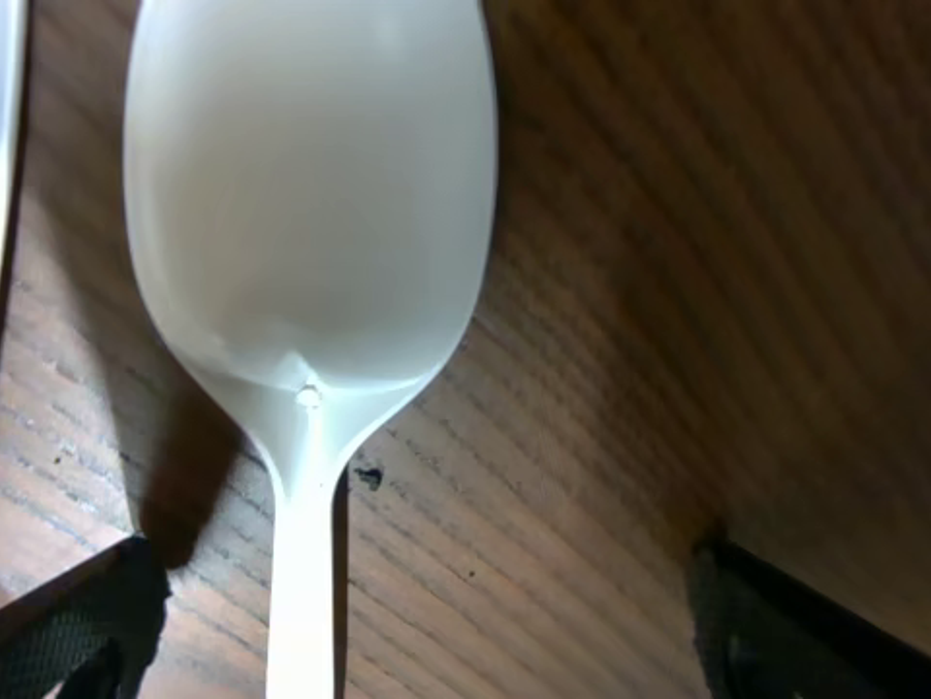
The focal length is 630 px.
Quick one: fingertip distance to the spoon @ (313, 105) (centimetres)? 6.7 cm
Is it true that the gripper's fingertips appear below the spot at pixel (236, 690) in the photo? no
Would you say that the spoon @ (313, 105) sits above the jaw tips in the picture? yes
